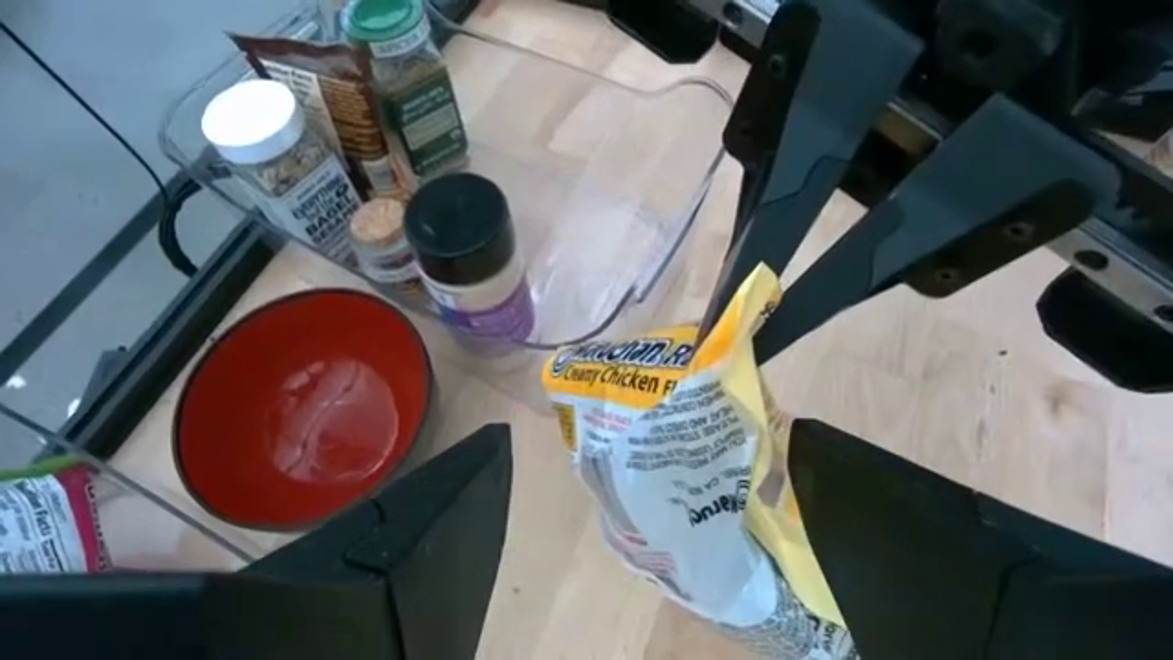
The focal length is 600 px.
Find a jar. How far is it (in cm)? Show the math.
Location: (286, 167)
Edges: (256, 202), (329, 147)
Apparent span = sqrt((329 - 256)**2 + (202 - 147)**2) = 91 px
True span ~ 4.6 cm
Depth = focal length * true span / apparent span = 600 * 4.6 / 91 = 30.3 cm
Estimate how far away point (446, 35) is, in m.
0.469
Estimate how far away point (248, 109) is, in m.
0.283
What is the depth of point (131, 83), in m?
1.719
